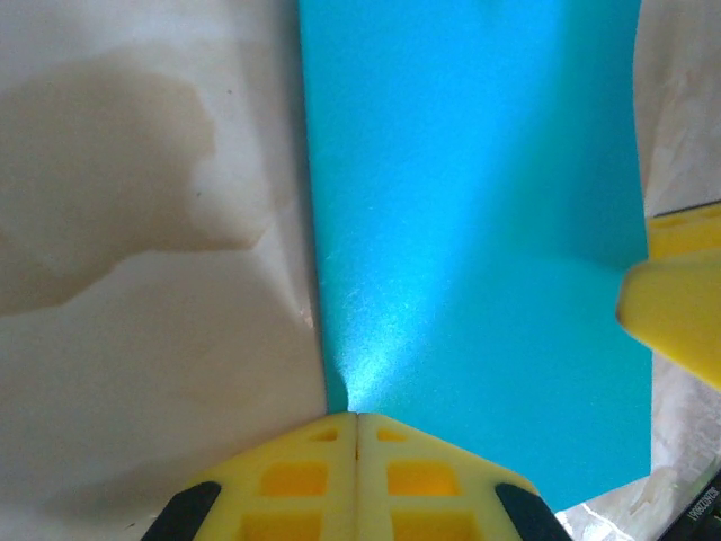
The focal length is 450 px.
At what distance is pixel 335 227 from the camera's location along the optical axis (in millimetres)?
76

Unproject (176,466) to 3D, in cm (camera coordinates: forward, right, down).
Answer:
(7.3, -2.9, 3.2)

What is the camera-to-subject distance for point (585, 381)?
0.134 m

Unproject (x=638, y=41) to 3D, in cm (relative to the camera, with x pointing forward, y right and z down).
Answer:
(11.2, 7.3, -5.9)

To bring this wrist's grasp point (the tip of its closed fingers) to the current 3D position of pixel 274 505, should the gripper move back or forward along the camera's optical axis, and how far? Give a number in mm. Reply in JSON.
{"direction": "back", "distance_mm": 34}

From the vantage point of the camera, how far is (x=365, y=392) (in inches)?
3.60

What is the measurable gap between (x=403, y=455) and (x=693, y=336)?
0.064 metres

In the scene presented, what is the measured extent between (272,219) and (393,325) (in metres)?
0.035

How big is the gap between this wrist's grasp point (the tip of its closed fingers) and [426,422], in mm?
19

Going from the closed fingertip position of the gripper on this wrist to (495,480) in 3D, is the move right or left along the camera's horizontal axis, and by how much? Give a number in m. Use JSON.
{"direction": "right", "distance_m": 0.020}

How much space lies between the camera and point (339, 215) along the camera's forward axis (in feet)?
0.249

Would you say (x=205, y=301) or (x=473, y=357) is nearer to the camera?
(x=205, y=301)

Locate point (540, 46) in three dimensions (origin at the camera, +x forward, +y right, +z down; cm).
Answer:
(9.0, 3.8, -4.6)

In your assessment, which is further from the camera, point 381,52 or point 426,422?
point 426,422

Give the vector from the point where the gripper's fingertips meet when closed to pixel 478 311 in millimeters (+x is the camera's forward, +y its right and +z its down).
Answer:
(8, 28, -26)

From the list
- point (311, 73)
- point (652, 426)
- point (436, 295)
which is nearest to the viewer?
point (311, 73)

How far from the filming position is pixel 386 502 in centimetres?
6.0

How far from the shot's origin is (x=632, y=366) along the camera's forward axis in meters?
0.142

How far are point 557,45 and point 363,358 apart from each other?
7.7 centimetres

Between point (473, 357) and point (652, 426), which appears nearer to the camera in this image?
point (473, 357)

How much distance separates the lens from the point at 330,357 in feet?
0.277

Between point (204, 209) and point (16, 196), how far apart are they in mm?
22

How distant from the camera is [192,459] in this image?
75 mm

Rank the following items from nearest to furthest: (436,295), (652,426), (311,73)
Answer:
(311,73) < (436,295) < (652,426)

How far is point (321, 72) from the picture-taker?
67 mm

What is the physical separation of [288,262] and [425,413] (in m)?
0.052
